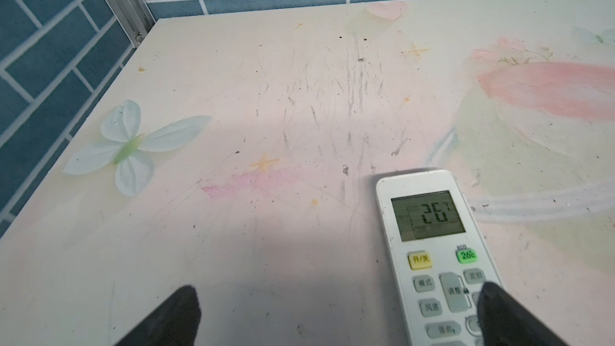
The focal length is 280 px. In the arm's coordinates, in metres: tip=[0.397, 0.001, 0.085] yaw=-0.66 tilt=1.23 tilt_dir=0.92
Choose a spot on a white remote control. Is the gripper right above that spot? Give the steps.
White remote control: at (437, 248)
Spot straight below the gripper: (339, 342)
Offset right in the picture ≈ 0.057 m
Offset up in the picture ≈ 0.038 m
Picture right, in the arm's axes = (cos(yaw), sin(yaw)) = (cos(-0.66), sin(-0.66)) = (0.790, -0.613)
Picture up, in the arm's axes = (-sin(yaw), cos(yaw)) = (0.613, 0.790)
Move = offset right · picture right + offset up · picture up = 0.057 · (0.790, -0.613) + 0.038 · (0.613, 0.790) = (0.068, -0.005) m
Goal = tip + move = (0.397, 0.001) + (0.068, -0.005) = (0.465, -0.004) m
Length of the move = √(0.068² + (-0.005)²) = 0.068 m
Lined up (within 0.02 m)? 0.068 ≥ 0.02, so no
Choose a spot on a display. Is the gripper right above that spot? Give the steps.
Display: at (426, 214)
Spot straight below the gripper: (339, 342)
Offset right in the picture ≈ 0.056 m
Offset up in the picture ≈ 0.057 m
Picture right, in the arm's axes = (cos(yaw), sin(yaw)) = (cos(-0.66), sin(-0.66)) = (0.790, -0.613)
Picture up, in the arm's axes = (-sin(yaw), cos(yaw)) = (0.613, 0.790)
Move = offset right · picture right + offset up · picture up = 0.056 · (0.790, -0.613) + 0.057 · (0.613, 0.790) = (0.079, 0.011) m
Goal = tip + move = (0.397, 0.001) + (0.079, 0.011) = (0.476, 0.012) m
Length of the move = √(0.079² + 0.011²) = 0.080 m
Lined up (within 0.02 m)? 0.080 ≥ 0.02, so no
